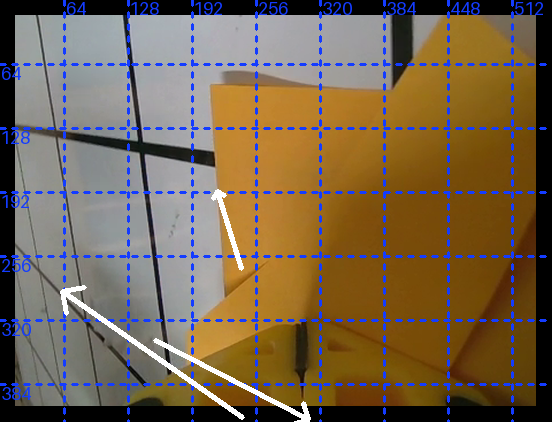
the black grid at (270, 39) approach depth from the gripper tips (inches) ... 1.0
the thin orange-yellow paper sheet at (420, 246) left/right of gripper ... right
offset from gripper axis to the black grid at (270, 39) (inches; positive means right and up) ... (-0.3, 2.3)
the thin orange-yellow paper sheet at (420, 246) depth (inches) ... 2.7
